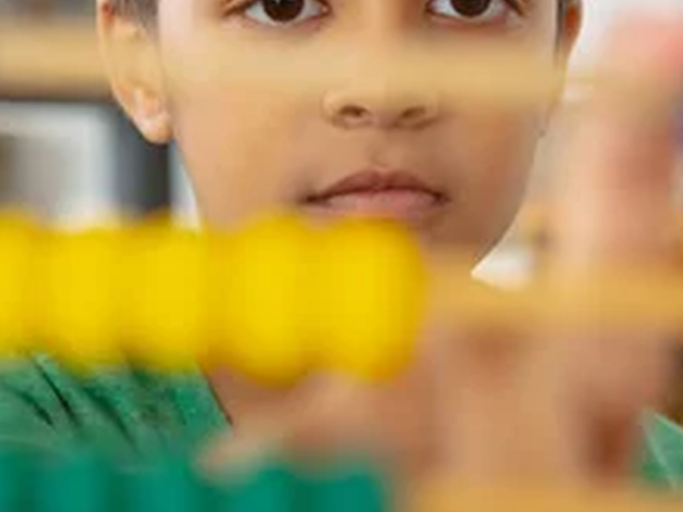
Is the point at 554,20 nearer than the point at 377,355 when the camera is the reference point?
No

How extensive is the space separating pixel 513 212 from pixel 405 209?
115mm

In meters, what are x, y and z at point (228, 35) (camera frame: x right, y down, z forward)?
(-0.06, -0.11, 0.89)

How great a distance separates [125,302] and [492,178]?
0.38 meters

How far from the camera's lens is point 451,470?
60cm

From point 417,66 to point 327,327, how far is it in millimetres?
87

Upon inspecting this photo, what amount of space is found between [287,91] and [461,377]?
0.30 meters

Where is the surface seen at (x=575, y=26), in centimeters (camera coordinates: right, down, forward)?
(15, -15, 112)

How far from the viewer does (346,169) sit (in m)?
0.86

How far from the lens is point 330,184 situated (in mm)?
868

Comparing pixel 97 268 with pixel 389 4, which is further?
pixel 389 4

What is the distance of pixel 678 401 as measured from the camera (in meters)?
2.31

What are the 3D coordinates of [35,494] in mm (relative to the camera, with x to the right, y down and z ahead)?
(-97, 76, 561)

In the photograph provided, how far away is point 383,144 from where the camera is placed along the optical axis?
850mm

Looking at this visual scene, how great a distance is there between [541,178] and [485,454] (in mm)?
3296

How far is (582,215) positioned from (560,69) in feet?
0.16

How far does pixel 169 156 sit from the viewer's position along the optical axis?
4784 mm

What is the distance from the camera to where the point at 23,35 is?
0.58 metres

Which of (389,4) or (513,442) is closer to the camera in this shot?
(513,442)

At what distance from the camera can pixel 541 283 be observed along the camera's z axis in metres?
0.57

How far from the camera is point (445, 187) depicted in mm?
880
